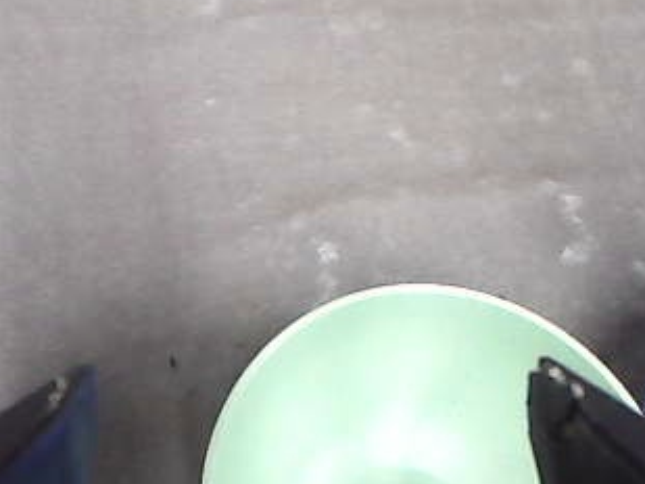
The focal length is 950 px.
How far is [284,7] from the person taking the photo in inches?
19.58

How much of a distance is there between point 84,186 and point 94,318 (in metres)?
0.066

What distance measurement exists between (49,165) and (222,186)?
0.256 feet

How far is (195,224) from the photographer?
1.378ft

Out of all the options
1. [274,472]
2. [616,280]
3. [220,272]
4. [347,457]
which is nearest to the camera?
[274,472]

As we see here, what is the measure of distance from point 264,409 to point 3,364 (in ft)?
0.392

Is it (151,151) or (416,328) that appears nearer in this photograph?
(416,328)

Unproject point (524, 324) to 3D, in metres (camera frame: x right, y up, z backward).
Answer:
(0.070, -0.029, -0.332)

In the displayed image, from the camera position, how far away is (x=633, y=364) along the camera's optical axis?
0.416 meters

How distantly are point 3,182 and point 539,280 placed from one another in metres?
0.243

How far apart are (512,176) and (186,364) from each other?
0.602 feet

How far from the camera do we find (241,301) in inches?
15.88

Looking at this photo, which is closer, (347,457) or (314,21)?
(347,457)

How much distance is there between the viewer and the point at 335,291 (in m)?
0.413

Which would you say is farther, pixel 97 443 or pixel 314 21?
pixel 314 21

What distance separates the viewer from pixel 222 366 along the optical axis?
388 mm

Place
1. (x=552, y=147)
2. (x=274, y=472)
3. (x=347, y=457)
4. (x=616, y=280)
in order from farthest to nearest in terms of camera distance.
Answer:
(x=552, y=147), (x=616, y=280), (x=347, y=457), (x=274, y=472)

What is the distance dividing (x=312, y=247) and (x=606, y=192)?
15.0 centimetres

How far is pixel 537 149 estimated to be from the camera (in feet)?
1.543

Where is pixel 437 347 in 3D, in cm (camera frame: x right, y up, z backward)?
(4.2, -3.9, -35.1)

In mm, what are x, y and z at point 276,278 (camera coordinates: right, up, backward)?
(-20, -16, -412)

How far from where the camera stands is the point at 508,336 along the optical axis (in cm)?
33.8

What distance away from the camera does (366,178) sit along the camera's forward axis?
0.446m
